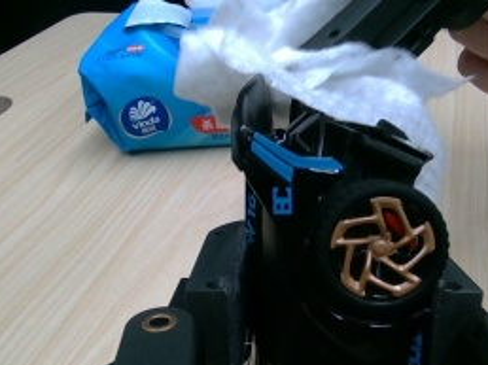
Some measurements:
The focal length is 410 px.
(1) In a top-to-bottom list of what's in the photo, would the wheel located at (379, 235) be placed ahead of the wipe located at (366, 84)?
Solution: no
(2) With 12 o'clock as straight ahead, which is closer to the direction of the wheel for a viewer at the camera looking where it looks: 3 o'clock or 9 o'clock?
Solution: 3 o'clock
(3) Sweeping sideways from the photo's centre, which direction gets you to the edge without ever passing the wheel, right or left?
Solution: left
